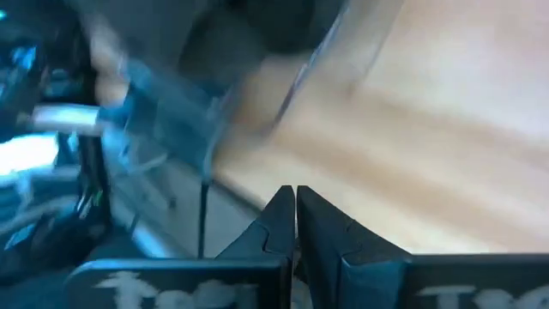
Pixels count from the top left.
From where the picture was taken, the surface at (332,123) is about 21.0 centimeters away.
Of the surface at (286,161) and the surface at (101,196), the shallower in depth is the surface at (286,161).
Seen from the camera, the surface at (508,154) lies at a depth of 15.0 centimeters.
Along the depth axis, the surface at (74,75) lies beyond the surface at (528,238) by 25.6 centimeters.
